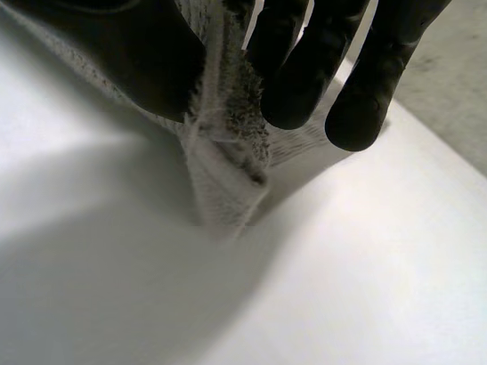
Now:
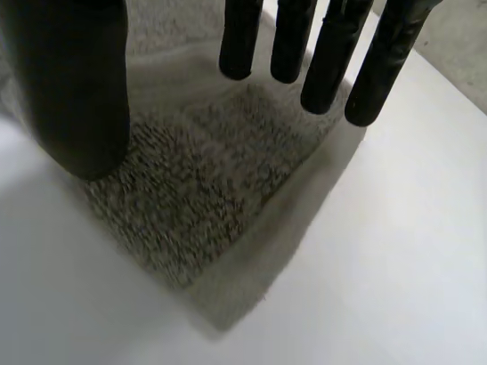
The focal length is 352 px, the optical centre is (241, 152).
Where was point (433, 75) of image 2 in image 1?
out of view
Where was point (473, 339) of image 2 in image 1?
out of view
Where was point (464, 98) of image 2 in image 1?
out of view
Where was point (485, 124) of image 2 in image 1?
out of view
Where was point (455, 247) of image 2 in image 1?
out of view
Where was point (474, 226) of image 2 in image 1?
out of view
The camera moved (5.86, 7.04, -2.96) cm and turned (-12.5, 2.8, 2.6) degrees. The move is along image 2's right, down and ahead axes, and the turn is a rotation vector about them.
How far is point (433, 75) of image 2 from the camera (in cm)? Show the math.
In image 1: out of view, so can't triangulate
Estimated depth ~ 53.3 cm
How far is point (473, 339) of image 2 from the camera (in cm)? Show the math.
In image 1: out of view, so can't triangulate
Estimated depth ~ 19.7 cm
